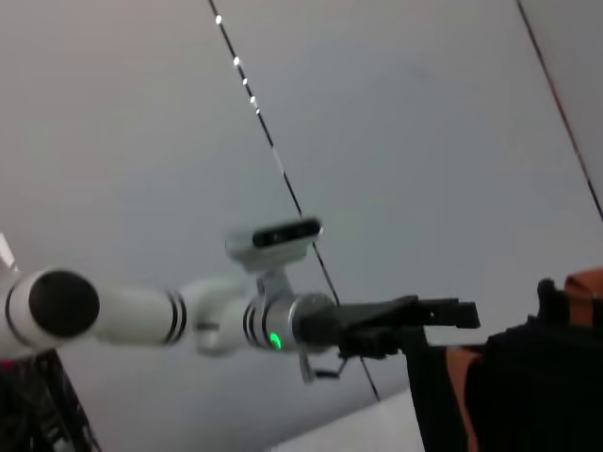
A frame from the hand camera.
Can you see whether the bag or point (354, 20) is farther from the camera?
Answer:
point (354, 20)
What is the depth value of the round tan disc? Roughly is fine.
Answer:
not in frame
